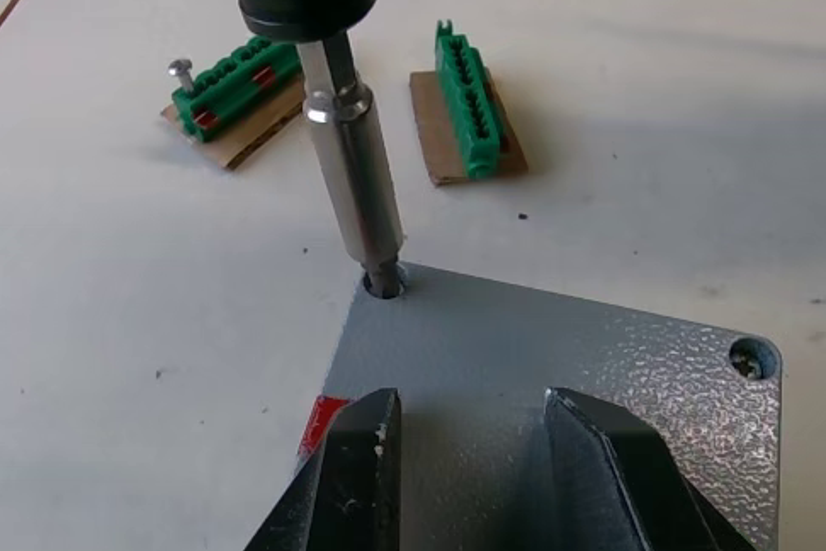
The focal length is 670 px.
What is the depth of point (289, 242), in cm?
18.0
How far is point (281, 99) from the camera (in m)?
0.20
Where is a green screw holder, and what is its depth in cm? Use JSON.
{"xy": [262, 65], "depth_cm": 19.0}
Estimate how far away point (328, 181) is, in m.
0.09
